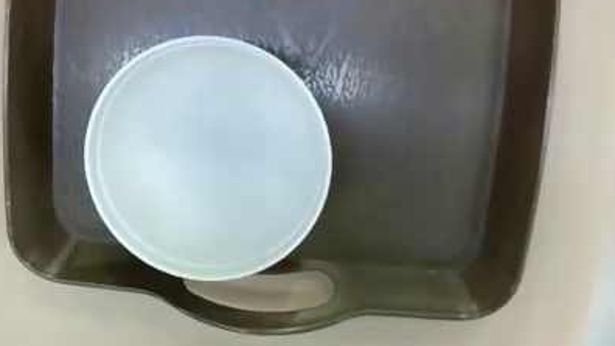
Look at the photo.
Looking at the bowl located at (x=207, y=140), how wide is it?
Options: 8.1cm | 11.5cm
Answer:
11.5cm
